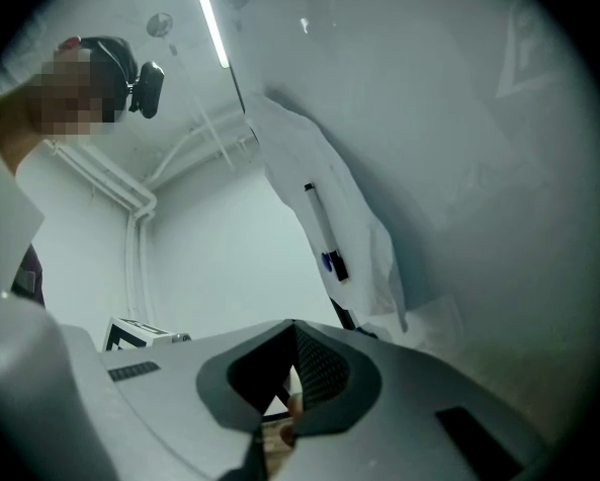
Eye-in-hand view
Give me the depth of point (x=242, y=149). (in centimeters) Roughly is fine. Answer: about 187 cm
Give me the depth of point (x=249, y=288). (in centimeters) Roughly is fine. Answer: about 134 cm
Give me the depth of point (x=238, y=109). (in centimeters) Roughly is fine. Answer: about 162 cm
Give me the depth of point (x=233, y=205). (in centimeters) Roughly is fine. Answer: about 171 cm
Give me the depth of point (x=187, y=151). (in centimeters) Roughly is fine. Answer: about 169 cm
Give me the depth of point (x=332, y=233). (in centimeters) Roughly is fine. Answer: about 15 cm
